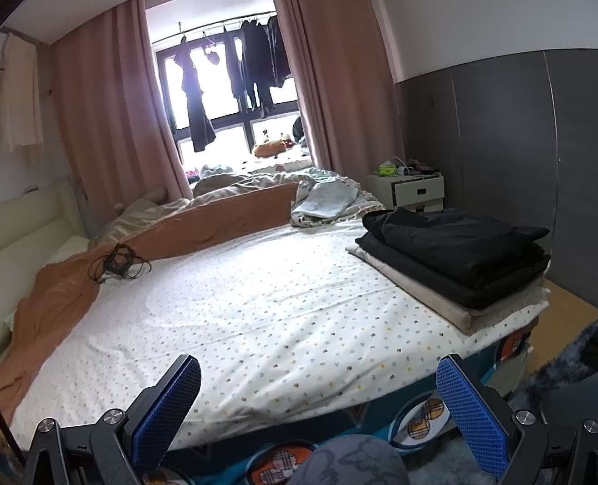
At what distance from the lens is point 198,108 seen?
206.9 centimetres

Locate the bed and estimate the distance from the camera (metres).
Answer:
(268,309), 0.601 metres

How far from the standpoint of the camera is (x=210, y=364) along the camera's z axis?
1.511 ft

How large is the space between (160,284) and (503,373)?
3.432 ft

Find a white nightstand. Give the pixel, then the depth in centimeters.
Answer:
[409, 188], 169.4 centimeters

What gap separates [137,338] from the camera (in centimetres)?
59.1

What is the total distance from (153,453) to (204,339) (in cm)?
51.4

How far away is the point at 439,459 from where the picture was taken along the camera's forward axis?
48.8 centimetres

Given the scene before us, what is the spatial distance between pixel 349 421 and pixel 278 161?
2.196 metres

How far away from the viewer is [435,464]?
477 millimetres

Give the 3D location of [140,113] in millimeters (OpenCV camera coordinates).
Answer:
(-1088, -915, 1577)

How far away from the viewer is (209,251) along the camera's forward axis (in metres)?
1.080

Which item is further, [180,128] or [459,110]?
[180,128]

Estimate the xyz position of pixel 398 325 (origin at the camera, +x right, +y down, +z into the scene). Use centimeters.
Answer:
(17.2, 14.3, 45.4)

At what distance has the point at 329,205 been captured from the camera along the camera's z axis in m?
1.147

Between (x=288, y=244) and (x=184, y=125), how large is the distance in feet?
7.593

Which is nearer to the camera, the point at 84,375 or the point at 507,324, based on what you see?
the point at 507,324

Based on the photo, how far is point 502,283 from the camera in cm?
37.9

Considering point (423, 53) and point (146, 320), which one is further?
point (423, 53)
